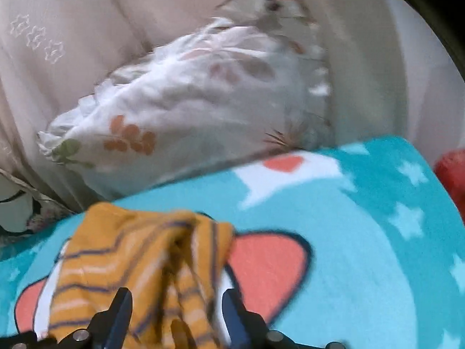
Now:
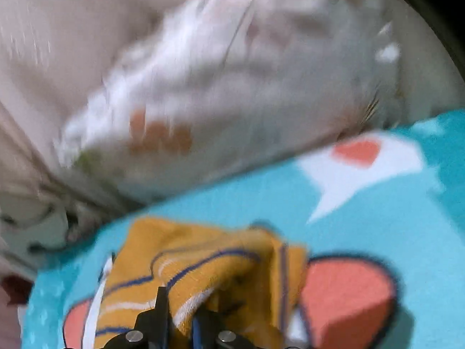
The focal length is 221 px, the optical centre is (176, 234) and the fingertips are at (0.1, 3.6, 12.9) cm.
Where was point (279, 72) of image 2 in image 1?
[229, 100]
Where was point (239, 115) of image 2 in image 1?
[194, 129]
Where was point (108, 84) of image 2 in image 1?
[98, 91]
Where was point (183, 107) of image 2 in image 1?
[153, 117]
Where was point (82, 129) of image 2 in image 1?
[69, 121]
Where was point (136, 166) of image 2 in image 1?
[105, 160]
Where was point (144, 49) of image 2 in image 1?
[133, 70]
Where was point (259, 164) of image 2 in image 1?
[204, 171]
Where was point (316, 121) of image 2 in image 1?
[253, 139]
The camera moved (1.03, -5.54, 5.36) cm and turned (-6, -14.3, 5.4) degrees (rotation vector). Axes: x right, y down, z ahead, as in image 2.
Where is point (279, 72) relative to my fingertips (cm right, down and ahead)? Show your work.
Match in image 1: (229, 100)
Lens distortion: too large to triangulate
Estimated depth ≈ 13.8 cm
Right of the camera ≈ 8.9 cm
Down from the camera ≈ -14.1 cm
Offset = (right, down, depth) - fingertips = (8.9, -14.1, 13.8) - (0.1, 3.6, 12.9) = (8.8, -17.7, 0.9) cm
Is that point where the fingertips would close? no
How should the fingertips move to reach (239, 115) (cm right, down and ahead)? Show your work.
Match in image 1: (194, 129)
Lens distortion: too large to triangulate
Estimated depth ≈ 18.6 cm
Right of the camera ≈ 6.2 cm
Down from the camera ≈ -11.6 cm
Offset = (right, down, depth) - fingertips = (6.2, -11.6, 18.6) - (0.1, 3.6, 12.9) = (6.1, -15.2, 5.7) cm
Is that point where the fingertips would close? no
